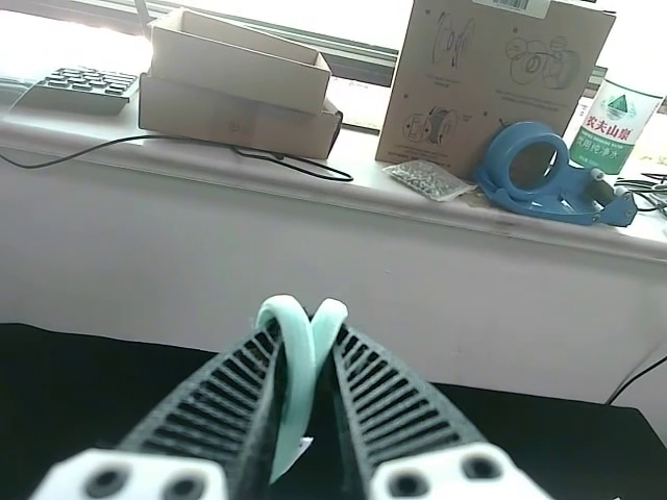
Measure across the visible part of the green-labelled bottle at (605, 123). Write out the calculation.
Actual size ≈ 6.7 cm
Edges: (587, 114), (637, 139)
Apparent size = sqrt((637 - 587)^2 + (139 - 114)^2) = 56 px
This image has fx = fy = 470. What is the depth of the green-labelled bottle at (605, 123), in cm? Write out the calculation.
Distance from the camera = focal length * actual size / apparent size = 470 * 6.7 / 56 = 56.2 cm
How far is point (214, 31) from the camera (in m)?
0.54
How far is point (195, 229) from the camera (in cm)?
49.0
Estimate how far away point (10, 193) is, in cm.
46.7
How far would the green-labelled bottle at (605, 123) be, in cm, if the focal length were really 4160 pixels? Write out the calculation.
Distance from the camera = focal length * actual size / apparent size = 4160 * 6.7 / 56 = 497.7 cm
